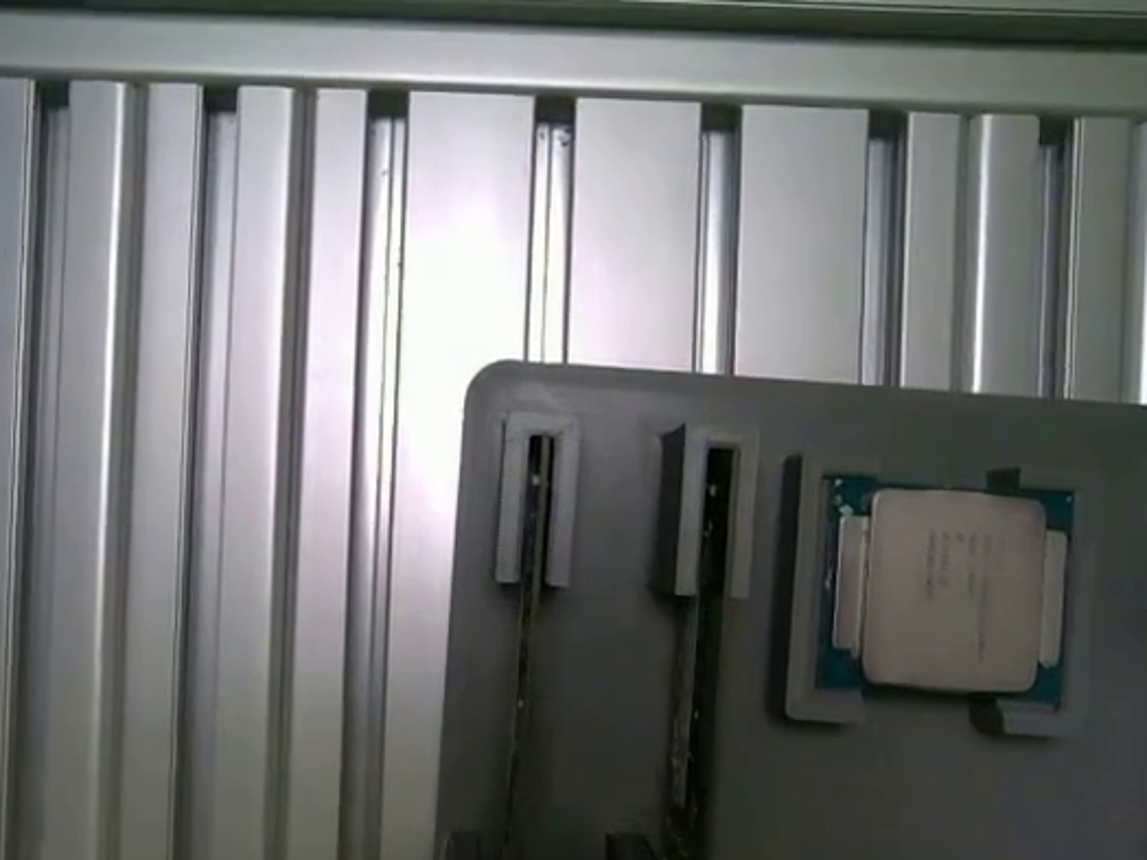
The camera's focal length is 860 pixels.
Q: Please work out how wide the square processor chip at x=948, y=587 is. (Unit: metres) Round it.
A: Best guess: 0.04 metres.
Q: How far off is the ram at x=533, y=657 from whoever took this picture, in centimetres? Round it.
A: Close to 19 centimetres.
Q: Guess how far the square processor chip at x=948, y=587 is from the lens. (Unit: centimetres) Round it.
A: Estimated at 18 centimetres.
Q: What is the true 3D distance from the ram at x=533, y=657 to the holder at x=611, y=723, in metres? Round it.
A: approx 0.02 metres
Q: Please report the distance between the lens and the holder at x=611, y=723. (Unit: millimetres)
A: Close to 193 millimetres.
